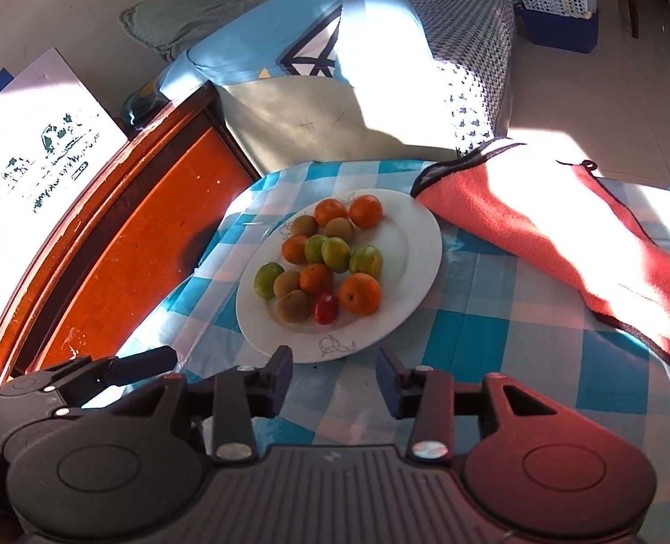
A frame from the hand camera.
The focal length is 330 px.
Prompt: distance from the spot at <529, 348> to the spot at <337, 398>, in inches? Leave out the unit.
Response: 5.6

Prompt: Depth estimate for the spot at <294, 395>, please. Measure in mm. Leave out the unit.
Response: 246

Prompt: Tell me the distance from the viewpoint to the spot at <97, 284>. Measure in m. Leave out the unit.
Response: 0.327

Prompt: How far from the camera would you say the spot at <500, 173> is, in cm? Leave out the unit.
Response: 25.2

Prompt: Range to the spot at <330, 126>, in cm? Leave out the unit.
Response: 38.9

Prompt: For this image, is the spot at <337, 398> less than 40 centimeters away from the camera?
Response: Yes.

